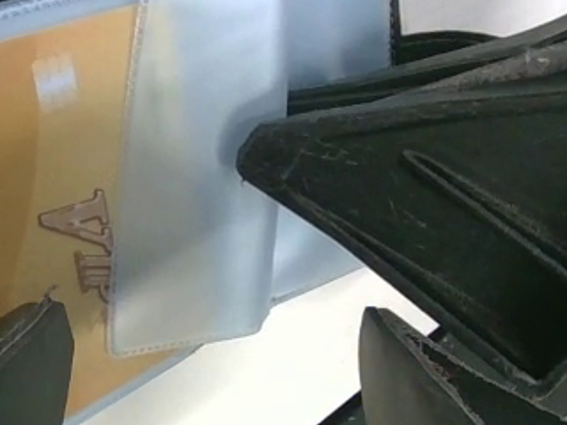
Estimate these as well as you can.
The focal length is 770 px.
(1) what depth is the surface at (305, 68) at
(a) 14.4 inches
(b) 7.6 inches
Solution: (b)
(2) I wonder if the surface at (280, 46) is further away from the camera than the surface at (201, 390).
(a) Yes
(b) No
Solution: (b)
(3) How far do you reckon the surface at (305, 68) is from the surface at (280, 46)?
(a) 2.0 inches
(b) 0.7 inches
(c) 3.3 inches
(d) 1.2 inches
Solution: (b)
(4) How far into the scene is the surface at (108, 202), counting from the camera?
(a) 11.3 inches
(b) 6.3 inches
Solution: (b)
(5) i need the depth for the surface at (73, 78)
(a) 2.7 inches
(b) 5.8 inches
Solution: (b)
(6) closer one? the surface at (295, 409) / the surface at (195, 255)
(a) the surface at (295, 409)
(b) the surface at (195, 255)
Solution: (b)
